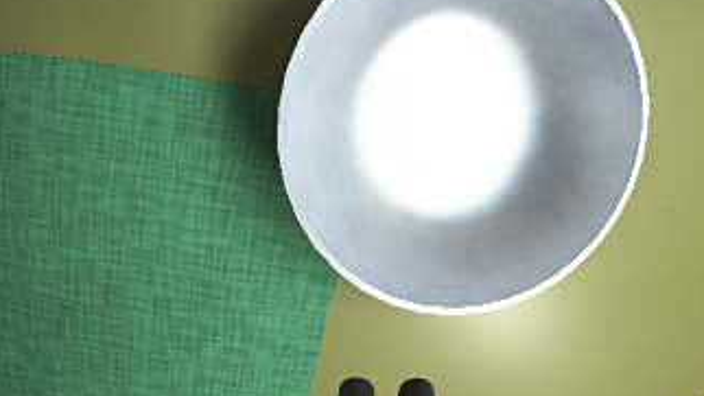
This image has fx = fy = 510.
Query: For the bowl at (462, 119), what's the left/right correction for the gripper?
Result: 3.5 cm right
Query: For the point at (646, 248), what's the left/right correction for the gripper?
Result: 16.8 cm right
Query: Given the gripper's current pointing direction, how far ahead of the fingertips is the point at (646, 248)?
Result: 16.8 cm
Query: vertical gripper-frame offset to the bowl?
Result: 6.1 cm up
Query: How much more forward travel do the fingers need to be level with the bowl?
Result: 12.6 cm
